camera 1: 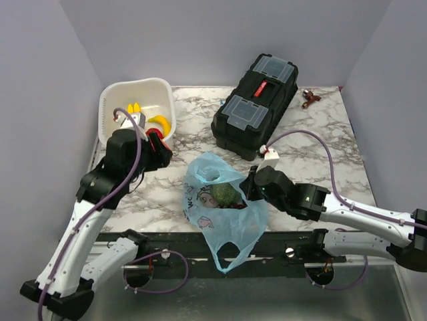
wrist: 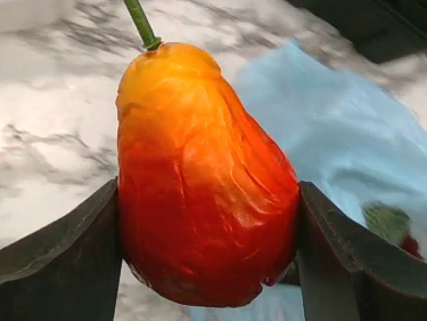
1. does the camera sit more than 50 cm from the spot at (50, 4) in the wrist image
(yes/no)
No
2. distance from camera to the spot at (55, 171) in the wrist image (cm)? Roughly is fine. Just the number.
39
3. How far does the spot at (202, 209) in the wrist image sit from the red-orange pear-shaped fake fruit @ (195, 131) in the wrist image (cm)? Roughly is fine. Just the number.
2
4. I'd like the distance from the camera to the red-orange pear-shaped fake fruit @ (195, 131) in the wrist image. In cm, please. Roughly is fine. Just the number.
12
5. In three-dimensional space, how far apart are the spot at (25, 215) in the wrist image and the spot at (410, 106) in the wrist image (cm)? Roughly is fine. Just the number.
43
